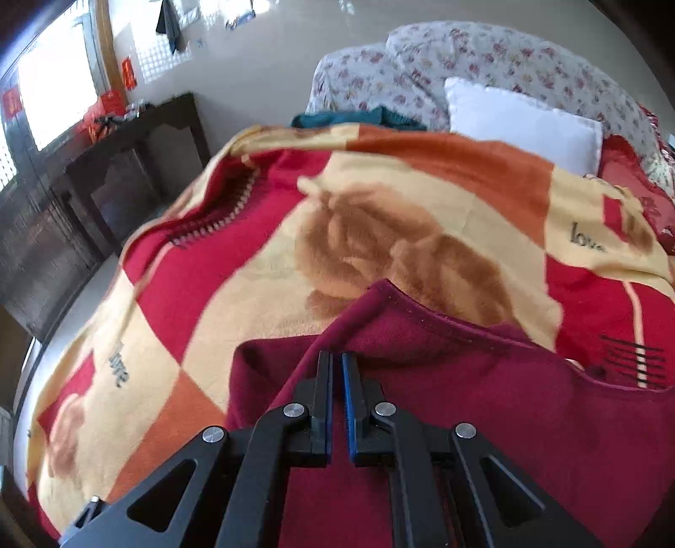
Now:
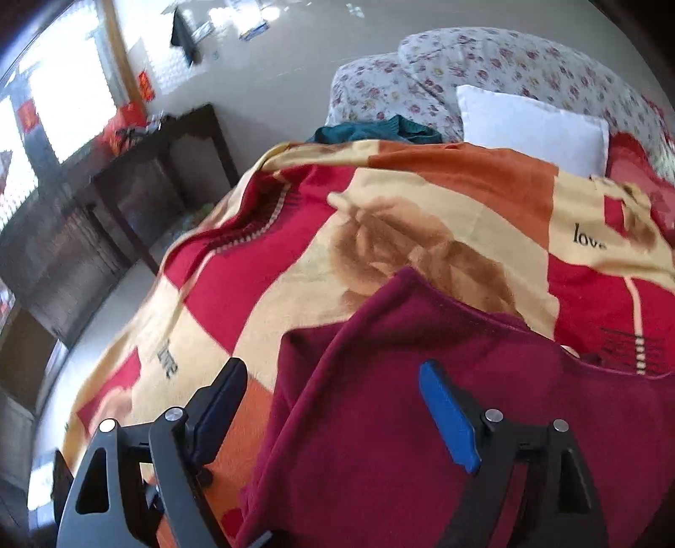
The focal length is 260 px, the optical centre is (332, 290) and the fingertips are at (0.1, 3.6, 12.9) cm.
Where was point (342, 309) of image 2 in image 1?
[307, 313]
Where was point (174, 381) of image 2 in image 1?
[124, 392]
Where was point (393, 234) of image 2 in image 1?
[372, 224]
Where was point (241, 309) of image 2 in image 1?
[195, 309]
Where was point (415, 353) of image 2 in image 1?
[398, 378]
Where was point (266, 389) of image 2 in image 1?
[217, 409]
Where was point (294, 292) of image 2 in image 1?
[254, 291]
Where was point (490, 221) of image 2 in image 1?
[483, 215]
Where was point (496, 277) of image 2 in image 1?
[491, 278]
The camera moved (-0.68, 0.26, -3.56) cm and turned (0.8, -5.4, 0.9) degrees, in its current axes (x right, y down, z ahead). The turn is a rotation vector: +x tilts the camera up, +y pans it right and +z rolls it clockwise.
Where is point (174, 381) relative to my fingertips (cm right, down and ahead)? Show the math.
Match in image 1: (124, 392)
Lens distortion: too large to triangulate
Estimated depth ≈ 20.8 cm
Right of the camera ≈ -15.5 cm
Down from the camera ≈ 8.8 cm
From the fingertips = (right, down, depth) - fingertips = (-15.5, 8.8, 20.8) - (0.1, 3.6, 12.9) = (-15.6, 5.2, 7.9) cm
Between the fingers? no
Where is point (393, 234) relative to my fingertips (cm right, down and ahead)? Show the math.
Match in image 1: (372, 224)
Lens distortion: small
With the camera's turn undone = (372, 224) rotated by (-0.8, 5.4, -0.9) degrees = (396, 226)
Shift in y = 226 - 234 = -8 px, too small to triangulate
Estimated depth ≈ 21.4 cm
Right of the camera ≈ 5.2 cm
Down from the camera ≈ -4.9 cm
From the fingertips = (right, down, depth) - fingertips = (5.2, -4.9, 21.4) - (0.1, 3.6, 12.9) = (5.1, -8.5, 8.5) cm
Between the fingers? no
